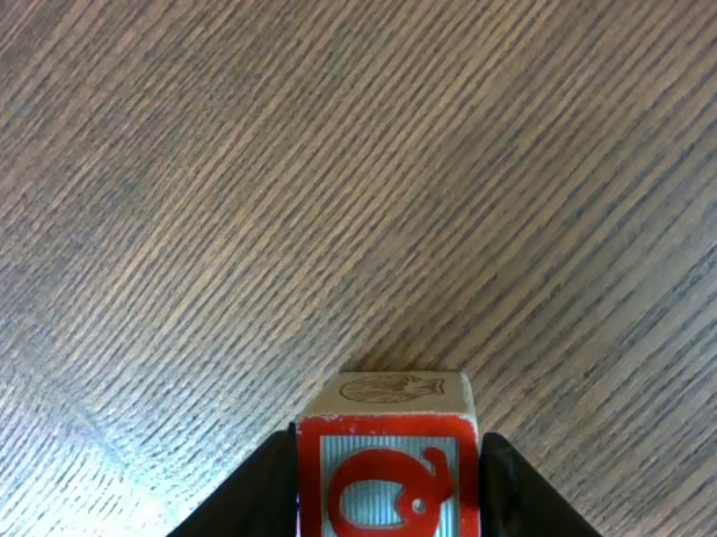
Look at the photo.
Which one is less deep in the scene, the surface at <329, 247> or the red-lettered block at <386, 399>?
The red-lettered block at <386, 399> is closer to the camera.

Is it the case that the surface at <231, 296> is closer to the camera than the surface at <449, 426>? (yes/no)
No

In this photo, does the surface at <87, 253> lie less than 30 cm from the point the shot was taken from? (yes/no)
Yes

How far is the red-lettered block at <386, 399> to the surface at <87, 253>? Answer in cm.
Close to 8.1 cm.

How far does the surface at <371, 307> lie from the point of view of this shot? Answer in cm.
Roughly 11.7 cm from the viewpoint.

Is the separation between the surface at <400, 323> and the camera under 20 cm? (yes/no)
Yes

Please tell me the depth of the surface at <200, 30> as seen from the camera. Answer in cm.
Roughly 12.1 cm from the viewpoint.

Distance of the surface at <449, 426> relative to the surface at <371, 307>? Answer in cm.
They're about 4.0 cm apart.

